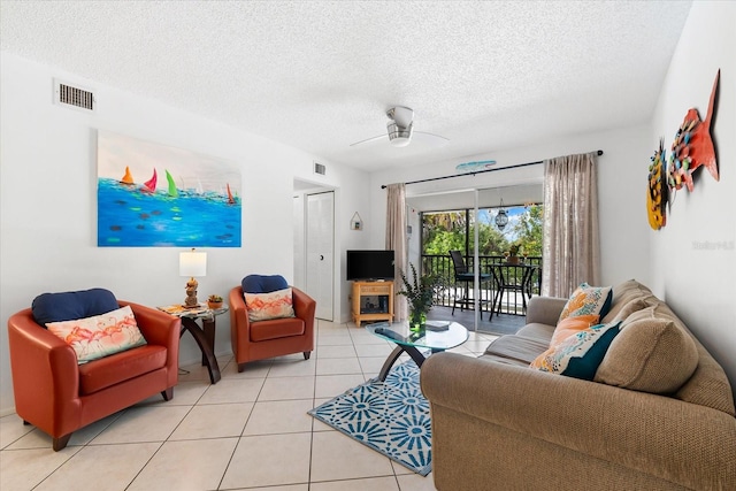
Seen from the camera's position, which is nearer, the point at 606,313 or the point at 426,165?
the point at 606,313

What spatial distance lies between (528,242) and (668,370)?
3.85 m

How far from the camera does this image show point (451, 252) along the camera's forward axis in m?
5.49

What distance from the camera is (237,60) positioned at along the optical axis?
2252 millimetres

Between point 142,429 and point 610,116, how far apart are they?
4.60 meters

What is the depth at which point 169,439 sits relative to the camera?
1962 mm

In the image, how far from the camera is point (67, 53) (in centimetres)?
220

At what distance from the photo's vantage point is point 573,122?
3291 mm

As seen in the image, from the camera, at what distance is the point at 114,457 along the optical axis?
180 cm

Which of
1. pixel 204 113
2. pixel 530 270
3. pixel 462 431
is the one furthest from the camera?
pixel 530 270

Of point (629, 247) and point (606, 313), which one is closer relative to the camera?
point (606, 313)

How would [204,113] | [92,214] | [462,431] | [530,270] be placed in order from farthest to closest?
[530,270]
[204,113]
[92,214]
[462,431]

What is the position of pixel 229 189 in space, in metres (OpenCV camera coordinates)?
(-1.48, -0.60, 3.47)

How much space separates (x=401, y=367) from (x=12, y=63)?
148 inches

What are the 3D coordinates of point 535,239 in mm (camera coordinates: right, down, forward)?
(2307, -79, 4480)

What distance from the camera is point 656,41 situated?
201 centimetres

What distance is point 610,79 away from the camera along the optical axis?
246cm

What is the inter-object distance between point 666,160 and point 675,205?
0.39 meters

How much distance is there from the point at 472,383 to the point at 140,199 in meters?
3.00

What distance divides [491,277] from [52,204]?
5.13 m

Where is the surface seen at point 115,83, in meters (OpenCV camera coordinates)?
(-2.01, -1.29, 2.59)

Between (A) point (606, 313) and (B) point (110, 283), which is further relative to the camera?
(B) point (110, 283)

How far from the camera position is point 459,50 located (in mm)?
2092
